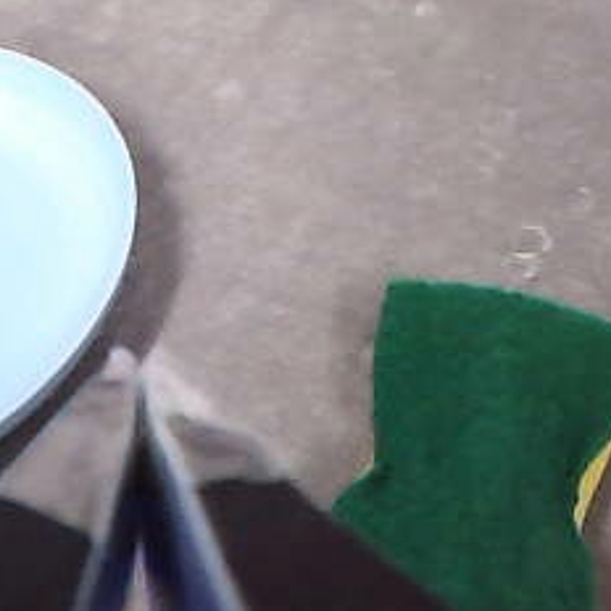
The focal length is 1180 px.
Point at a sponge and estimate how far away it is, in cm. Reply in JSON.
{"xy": [499, 385], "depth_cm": 30.3}
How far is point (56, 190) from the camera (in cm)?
41.8
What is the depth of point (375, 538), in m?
0.28
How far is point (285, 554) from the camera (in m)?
0.09
